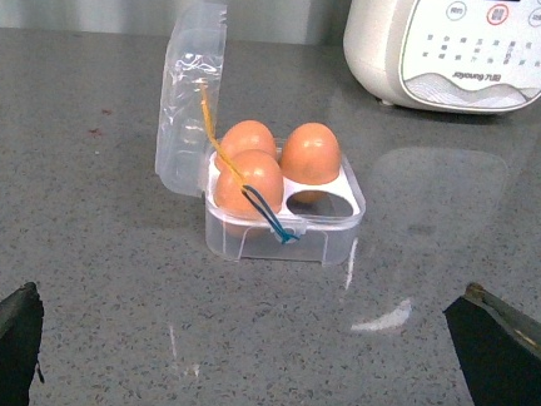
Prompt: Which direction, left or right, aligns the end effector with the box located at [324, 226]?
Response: Right

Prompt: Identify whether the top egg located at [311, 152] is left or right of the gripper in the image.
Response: Right

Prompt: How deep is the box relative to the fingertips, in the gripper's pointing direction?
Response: Roughly 169 millimeters

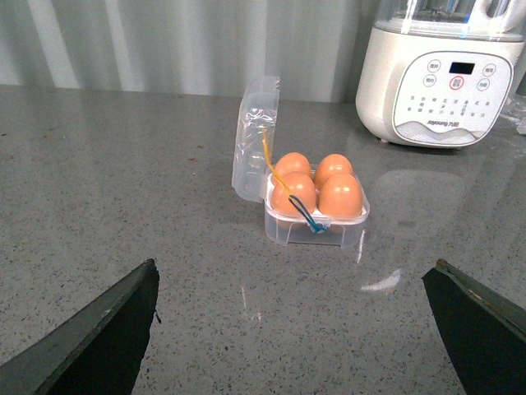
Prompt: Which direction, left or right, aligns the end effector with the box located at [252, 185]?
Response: Left

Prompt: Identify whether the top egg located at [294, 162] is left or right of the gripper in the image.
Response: Right

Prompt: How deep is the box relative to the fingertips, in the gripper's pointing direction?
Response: Roughly 186 millimeters

